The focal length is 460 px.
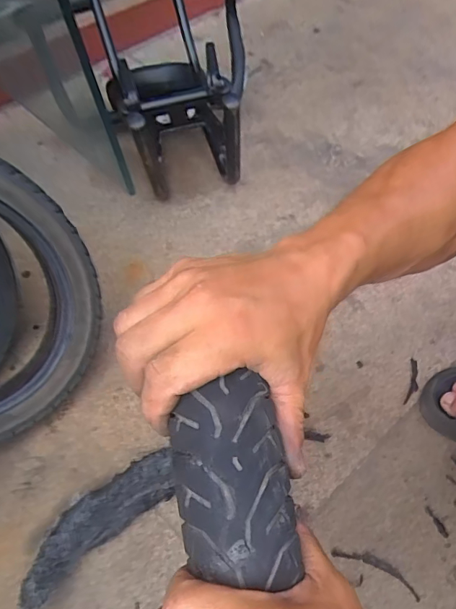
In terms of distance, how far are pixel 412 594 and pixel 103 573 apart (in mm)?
363

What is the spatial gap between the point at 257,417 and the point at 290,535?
0.204 ft

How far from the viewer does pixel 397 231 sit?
0.30m

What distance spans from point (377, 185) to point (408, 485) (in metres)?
0.39

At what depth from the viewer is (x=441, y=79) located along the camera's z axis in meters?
1.07

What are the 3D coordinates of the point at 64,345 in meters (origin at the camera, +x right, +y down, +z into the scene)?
(-0.199, 0.062, 0.629)

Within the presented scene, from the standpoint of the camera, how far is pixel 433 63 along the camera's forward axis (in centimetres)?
110.1

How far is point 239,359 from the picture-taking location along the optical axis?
232mm

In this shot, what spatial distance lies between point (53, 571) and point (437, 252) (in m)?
0.51

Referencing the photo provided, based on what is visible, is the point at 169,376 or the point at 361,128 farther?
the point at 361,128

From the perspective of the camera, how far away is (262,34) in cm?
115.8

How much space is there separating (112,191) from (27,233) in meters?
0.33

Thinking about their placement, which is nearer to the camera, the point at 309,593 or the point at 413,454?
the point at 309,593

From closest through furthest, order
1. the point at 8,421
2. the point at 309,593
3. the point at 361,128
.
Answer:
the point at 309,593, the point at 8,421, the point at 361,128

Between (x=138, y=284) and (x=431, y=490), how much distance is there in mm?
538

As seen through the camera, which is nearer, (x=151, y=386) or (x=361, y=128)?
(x=151, y=386)

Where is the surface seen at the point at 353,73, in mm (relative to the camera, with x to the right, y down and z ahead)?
(289, -492, 1088)

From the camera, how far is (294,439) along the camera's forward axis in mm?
239

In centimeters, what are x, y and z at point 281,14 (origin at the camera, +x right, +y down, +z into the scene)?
(14.4, -64.9, 120.9)

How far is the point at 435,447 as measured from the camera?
553mm

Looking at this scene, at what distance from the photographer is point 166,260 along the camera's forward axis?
0.81 metres

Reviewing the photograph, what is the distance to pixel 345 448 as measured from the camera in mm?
567

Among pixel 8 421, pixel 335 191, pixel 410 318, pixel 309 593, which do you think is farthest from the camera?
pixel 335 191
